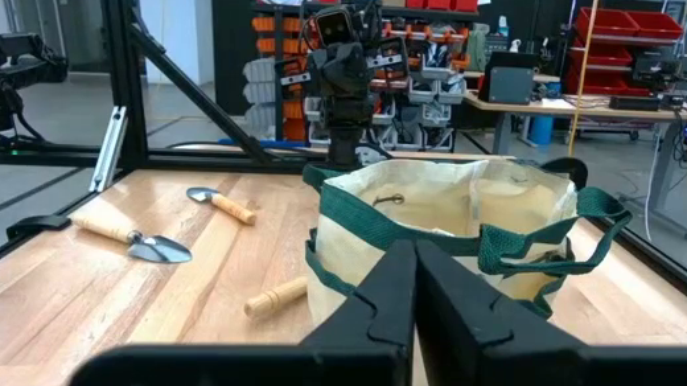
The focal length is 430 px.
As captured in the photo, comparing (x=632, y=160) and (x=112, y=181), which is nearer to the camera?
(x=112, y=181)

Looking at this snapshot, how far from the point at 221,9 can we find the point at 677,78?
13.281ft

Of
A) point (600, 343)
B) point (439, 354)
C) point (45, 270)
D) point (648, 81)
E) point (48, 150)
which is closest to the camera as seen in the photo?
point (439, 354)

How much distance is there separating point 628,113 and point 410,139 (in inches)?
48.36

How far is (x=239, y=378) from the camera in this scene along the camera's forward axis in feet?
0.119

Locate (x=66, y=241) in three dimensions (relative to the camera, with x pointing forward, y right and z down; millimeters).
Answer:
(517, -324, 56)

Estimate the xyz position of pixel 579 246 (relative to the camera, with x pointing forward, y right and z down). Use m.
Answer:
(0.532, 0.304, 0.069)

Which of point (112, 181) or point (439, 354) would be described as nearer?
point (439, 354)

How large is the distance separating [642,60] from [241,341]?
15.731 ft

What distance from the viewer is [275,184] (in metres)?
0.727

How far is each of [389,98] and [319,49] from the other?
1904 mm

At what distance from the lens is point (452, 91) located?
2.323 meters

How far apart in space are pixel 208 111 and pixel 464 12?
6.221 feet

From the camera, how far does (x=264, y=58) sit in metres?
2.967

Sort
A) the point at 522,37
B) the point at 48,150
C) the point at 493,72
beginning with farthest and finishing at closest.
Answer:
the point at 522,37
the point at 493,72
the point at 48,150

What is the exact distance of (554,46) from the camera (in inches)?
180.15

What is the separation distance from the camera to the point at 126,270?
0.461m

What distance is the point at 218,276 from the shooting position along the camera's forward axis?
454 mm

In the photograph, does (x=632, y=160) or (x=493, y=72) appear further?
(x=632, y=160)

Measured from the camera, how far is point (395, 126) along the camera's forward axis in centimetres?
249.5

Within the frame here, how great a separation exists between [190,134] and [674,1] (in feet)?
16.668

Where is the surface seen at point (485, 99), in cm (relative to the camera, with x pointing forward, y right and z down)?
(232.4, 79.3, -52.0)

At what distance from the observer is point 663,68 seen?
371.7 centimetres
